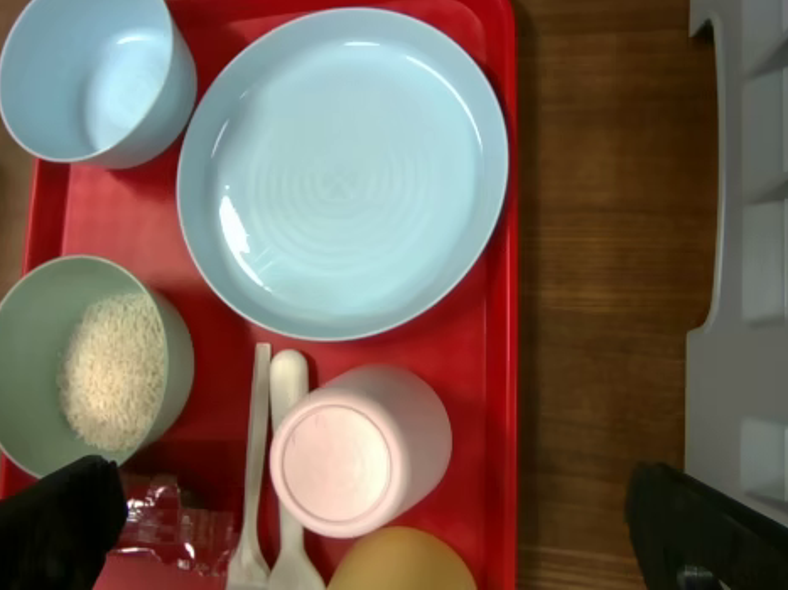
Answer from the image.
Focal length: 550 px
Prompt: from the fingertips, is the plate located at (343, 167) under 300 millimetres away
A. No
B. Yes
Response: B.

